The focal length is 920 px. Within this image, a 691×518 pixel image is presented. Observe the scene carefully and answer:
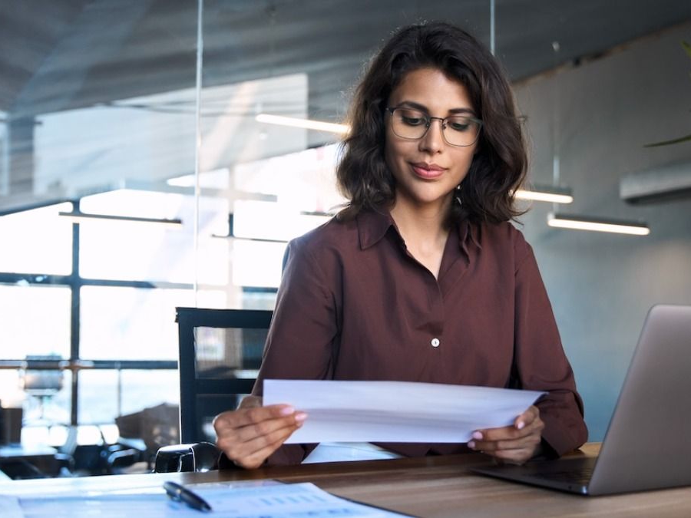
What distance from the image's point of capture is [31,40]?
12.4ft

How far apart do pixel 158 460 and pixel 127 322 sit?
2122 millimetres

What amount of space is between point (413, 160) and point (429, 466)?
655mm

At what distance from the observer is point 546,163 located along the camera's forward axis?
5.24m

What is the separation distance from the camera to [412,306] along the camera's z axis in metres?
1.75

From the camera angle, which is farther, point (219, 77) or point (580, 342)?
point (580, 342)

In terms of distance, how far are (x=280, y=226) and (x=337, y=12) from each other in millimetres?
1145

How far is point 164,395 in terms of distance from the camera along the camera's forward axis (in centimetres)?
404

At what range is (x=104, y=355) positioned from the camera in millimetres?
3844

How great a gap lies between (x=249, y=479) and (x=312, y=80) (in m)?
3.39

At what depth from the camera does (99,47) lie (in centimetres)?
393

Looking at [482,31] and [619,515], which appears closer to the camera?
[619,515]

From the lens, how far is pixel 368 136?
1.95m

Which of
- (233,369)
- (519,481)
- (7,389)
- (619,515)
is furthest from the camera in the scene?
(7,389)

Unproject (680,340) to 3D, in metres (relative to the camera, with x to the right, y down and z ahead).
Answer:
(0.38, 0.09, 1.04)

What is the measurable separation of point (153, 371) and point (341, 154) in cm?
223

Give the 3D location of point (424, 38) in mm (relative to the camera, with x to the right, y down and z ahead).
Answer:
(163, -452, 1889)

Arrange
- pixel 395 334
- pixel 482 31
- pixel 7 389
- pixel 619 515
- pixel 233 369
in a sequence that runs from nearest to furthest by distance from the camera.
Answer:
1. pixel 619 515
2. pixel 395 334
3. pixel 233 369
4. pixel 7 389
5. pixel 482 31

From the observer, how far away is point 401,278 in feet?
5.77

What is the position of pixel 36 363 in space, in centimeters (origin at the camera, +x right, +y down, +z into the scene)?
(-123, 42, 371)

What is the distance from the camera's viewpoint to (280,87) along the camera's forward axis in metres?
4.33

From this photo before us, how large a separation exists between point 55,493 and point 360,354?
737 mm
